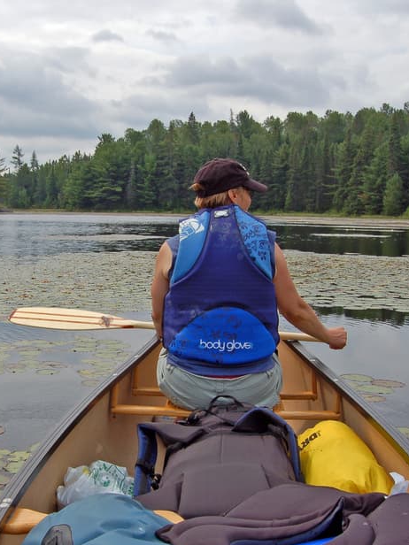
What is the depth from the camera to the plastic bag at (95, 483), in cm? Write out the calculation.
Edges: (56, 492), (134, 478)
Physical size parallel to the image plane: about 31.1 cm
Apparent size = sqrt((134 - 56)^2 + (492 - 478)^2) = 79 px
Focal length: about 620 px
Distance from the camera = focal length * physical size / apparent size = 620 * 31.1 / 79 = 244.1 cm
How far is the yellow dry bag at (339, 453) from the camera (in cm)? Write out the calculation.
Edges: (300, 461), (392, 479)
Physical size parallel to the image plane: about 35.7 cm
Apparent size = sqrt((392 - 300)^2 + (479 - 461)^2) = 94 px
Distance from the camera = focal length * physical size / apparent size = 620 * 35.7 / 94 = 235.5 cm
